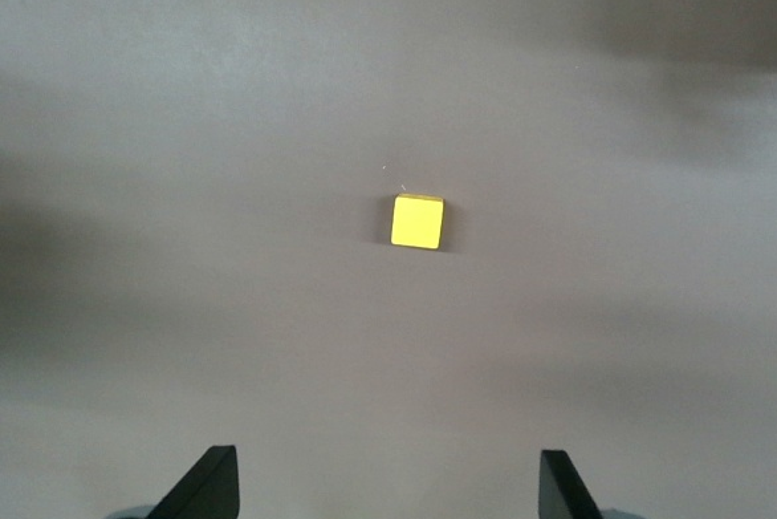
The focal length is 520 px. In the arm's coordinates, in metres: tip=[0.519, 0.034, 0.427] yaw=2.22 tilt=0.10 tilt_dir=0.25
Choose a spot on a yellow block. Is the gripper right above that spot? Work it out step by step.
Yellow block: at (417, 221)
Going straight down, the gripper lands at: (428, 249)
Offset right in the picture ≈ -0.011 m
Offset up in the picture ≈ 0.038 m
Picture right, in the arm's axes = (cos(yaw), sin(yaw)) = (cos(2.22), sin(2.22)) = (-0.605, 0.797)
Picture up, in the arm's axes = (-sin(yaw), cos(yaw)) = (-0.797, -0.605)
Move = offset right * picture right + offset up * picture up = -0.011 * (-0.605, 0.797) + 0.038 * (-0.797, -0.605) = (-0.024, -0.032) m
New position = tip + move = (0.519, 0.034) + (-0.024, -0.032) = (0.495, 0.002) m
Distance to move = sqrt((-0.024)^2 + (-0.032)^2) = 0.040 m
Lined up (within 0.02 m)? 0.040 >= 0.02, so no
